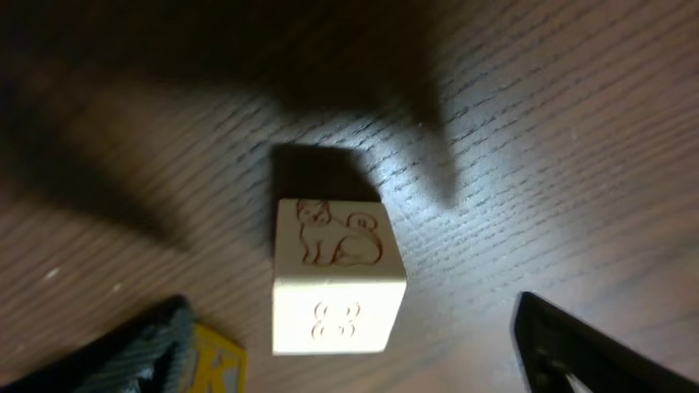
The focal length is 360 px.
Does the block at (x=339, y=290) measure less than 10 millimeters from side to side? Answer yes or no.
No.
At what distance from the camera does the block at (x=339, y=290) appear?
Maybe 7.9 centimeters.
